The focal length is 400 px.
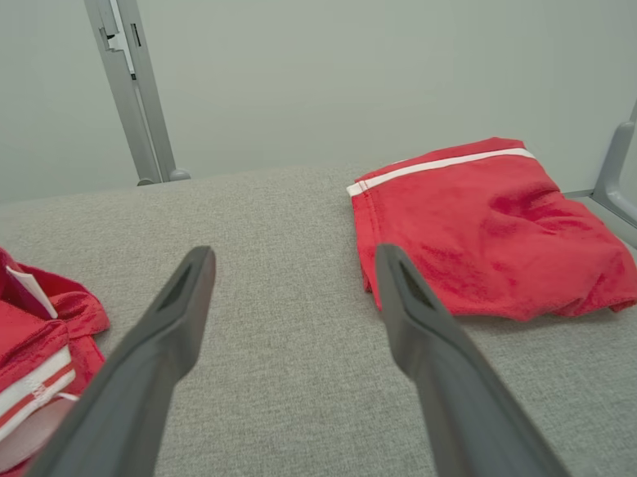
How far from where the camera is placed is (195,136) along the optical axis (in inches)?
28.99

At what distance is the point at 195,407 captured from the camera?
0.662 feet

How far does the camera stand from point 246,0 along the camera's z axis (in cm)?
62.8

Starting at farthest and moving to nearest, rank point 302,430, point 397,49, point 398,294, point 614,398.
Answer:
point 397,49, point 614,398, point 302,430, point 398,294

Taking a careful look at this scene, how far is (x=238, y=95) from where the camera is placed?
711 millimetres

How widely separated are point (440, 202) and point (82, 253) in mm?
278

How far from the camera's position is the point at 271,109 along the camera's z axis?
29.01 inches

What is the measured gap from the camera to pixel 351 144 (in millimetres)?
811

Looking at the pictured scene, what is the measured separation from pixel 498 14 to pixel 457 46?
8.5 cm

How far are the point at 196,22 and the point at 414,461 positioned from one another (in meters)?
0.682

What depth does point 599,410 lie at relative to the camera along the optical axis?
0.211 metres

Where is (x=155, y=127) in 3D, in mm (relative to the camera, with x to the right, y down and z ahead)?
(-300, -206, 710)

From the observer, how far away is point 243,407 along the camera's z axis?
8.03 inches

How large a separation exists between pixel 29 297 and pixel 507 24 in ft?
2.772

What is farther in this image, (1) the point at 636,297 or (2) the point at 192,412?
(1) the point at 636,297

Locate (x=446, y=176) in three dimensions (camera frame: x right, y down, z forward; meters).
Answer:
(0.097, -0.048, 0.318)

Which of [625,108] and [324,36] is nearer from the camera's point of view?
[324,36]

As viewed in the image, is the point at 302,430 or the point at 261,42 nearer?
the point at 302,430

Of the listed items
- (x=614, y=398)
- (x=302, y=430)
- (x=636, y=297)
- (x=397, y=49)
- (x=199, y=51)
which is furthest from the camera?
(x=397, y=49)

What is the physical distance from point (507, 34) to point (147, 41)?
0.643 m

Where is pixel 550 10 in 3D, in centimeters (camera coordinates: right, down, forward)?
(42.0, -41.5, 74.1)

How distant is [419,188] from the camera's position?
0.320 meters
